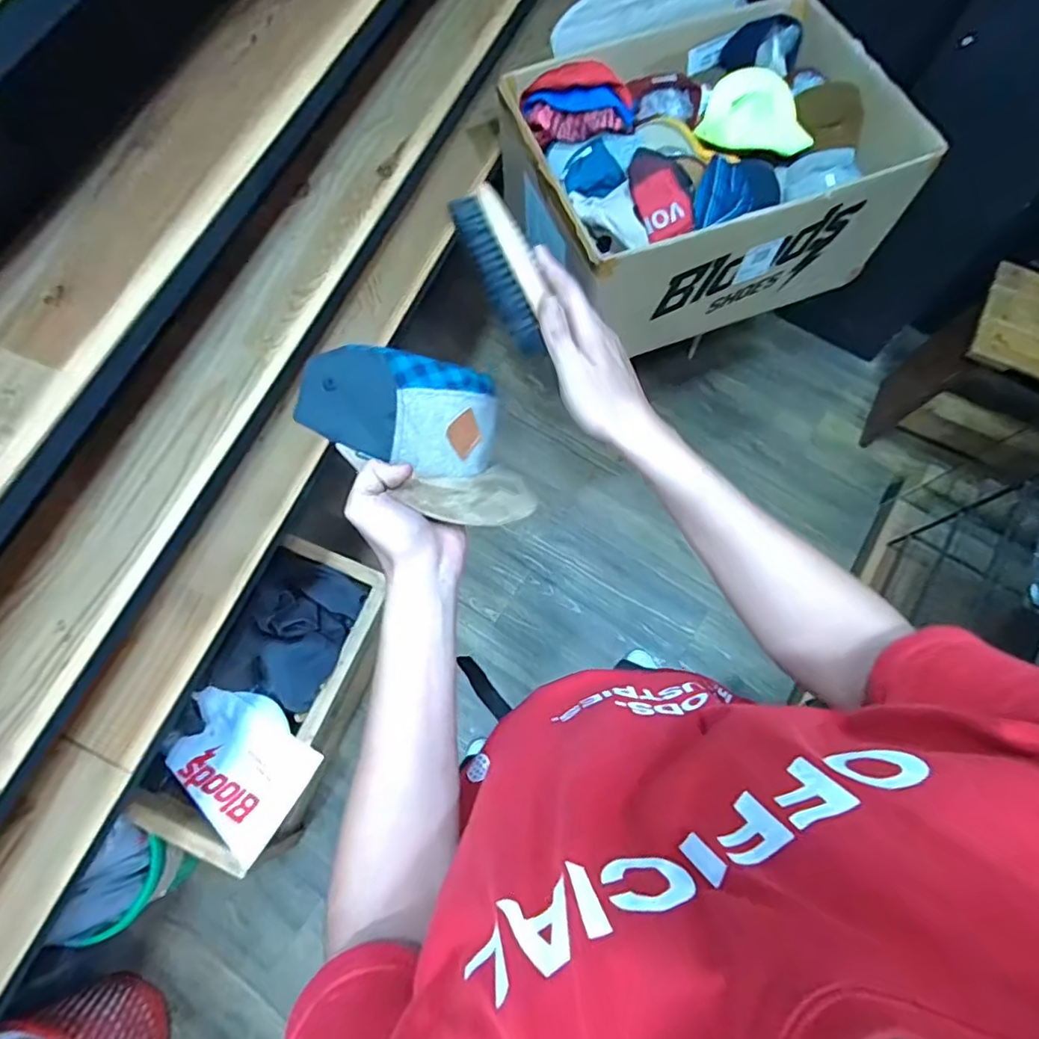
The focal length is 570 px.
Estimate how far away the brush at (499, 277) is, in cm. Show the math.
Edges: (468, 194), (543, 351)
Actual size across the line of sight ~ 13.5 cm
Size in the image = sqrt((543 - 468)**2 + (351 - 194)**2) = 174 px
Distance = focal length * actual size / size in the image = 570 * 13.5 / 174 = 44.2 cm
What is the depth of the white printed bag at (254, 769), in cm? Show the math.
Edges: (192, 695), (290, 810)
Actual size across the line of sight ~ 32.4 cm
Size in the image = sqrt((290 - 192)**2 + (810 - 695)**2) = 151 px
Distance = focal length * actual size / size in the image = 570 * 32.4 / 151 = 122.3 cm
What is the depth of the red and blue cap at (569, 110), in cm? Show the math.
Edges: (521, 113), (630, 91)
Actual size across the line of sight ~ 20.8 cm
Size in the image = sqrt((630 - 521)**2 + (113 - 91)**2) = 111 px
Distance = focal length * actual size / size in the image = 570 * 20.8 / 111 = 106.8 cm
